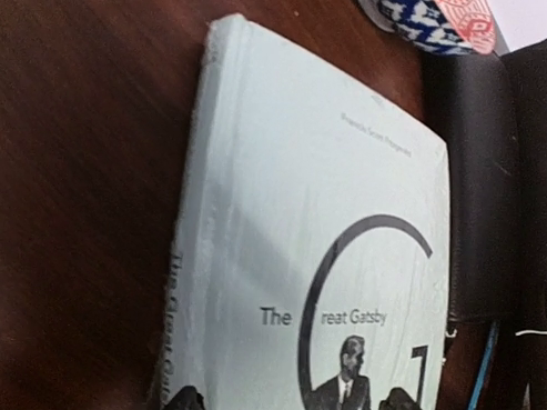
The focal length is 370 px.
From the black fabric near (468, 93), is the gripper toward the right or left edge of the image?
a: left
b: right
a

Toward the book near (307, 290): does the black fabric near (468, 93) go closer to the camera or farther from the camera?
a: farther
b: closer
b

Tell me whether the black fabric near (468, 93) is left or right of the book near (307, 290) in the image.
a: right
b: left
a

Compared to the book near (307, 290), is the black fabric near (468, 93) down or up on screen?
a: up
b: down
a

